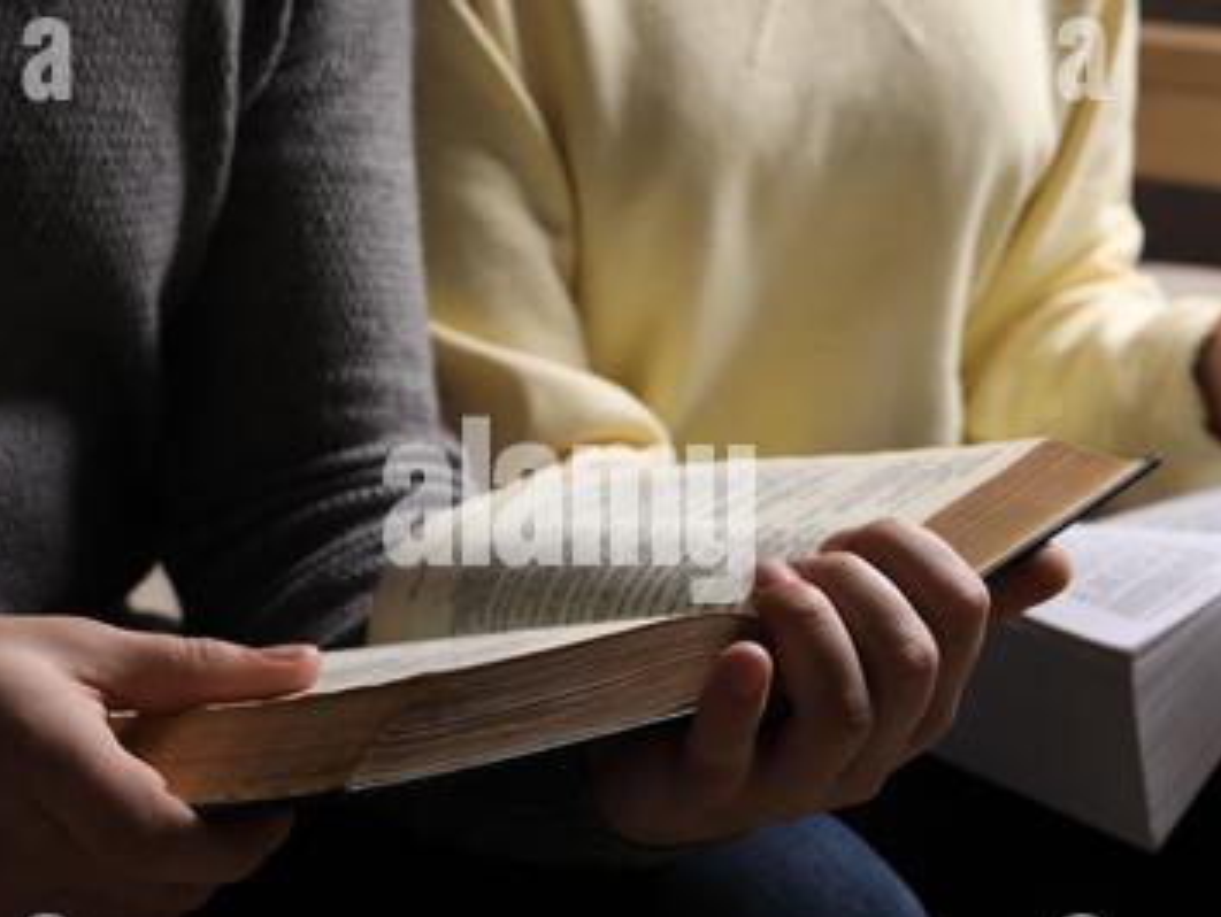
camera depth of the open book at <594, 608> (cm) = 103.1
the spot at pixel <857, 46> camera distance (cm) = 133.7
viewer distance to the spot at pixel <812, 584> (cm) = 99.2
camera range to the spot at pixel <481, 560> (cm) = 107.3
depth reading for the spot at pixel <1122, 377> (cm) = 137.4
